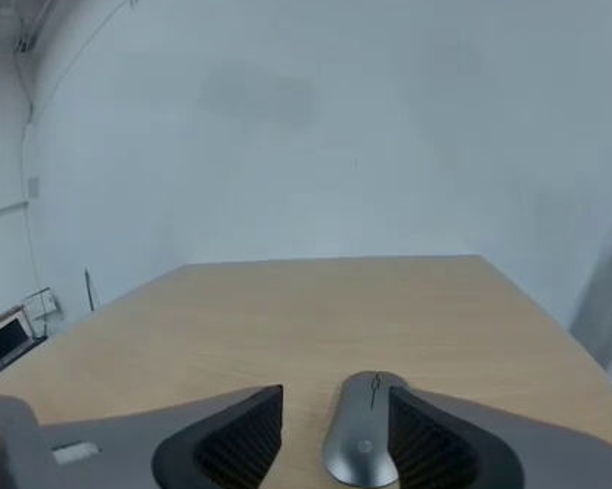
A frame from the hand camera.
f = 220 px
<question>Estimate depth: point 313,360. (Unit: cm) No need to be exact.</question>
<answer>24 cm</answer>
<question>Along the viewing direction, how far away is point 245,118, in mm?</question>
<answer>606 mm</answer>
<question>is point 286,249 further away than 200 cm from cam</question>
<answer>no</answer>
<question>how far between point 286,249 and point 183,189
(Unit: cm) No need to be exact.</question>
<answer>42 cm</answer>
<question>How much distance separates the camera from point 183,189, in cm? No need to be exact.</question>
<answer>73 cm</answer>
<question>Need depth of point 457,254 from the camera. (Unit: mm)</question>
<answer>503 mm</answer>
